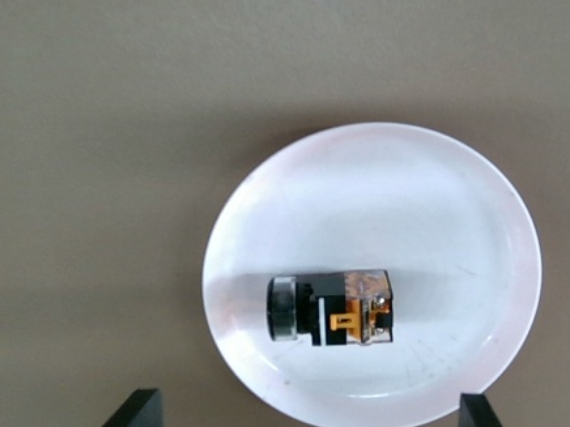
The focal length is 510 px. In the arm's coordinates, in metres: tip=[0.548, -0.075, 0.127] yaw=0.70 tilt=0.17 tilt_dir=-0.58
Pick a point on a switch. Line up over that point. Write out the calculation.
Switch: at (334, 310)
Where the gripper would land: (315, 275)
Gap right in the image ≈ 0.009 m
Gap up in the image ≈ -0.013 m
Image right, in the arm's axes = (cos(yaw), sin(yaw)) = (cos(0.70), sin(0.70)) = (0.765, 0.644)
Image up, in the arm's axes = (-sin(yaw), cos(yaw)) = (-0.644, 0.765)
Move = gap right × image right + gap up × image up = 0.009 × (0.765, 0.644) + (-0.013) × (-0.644, 0.765) = (0.015, -0.004) m
Target = tip + move = (0.548, -0.075) + (0.015, -0.004) = (0.563, -0.079) m
Length of the move = √(0.015² + (-0.004)²) = 0.016 m
Already lined up (within 0.02 m)? 0.016 < 0.02, so yes
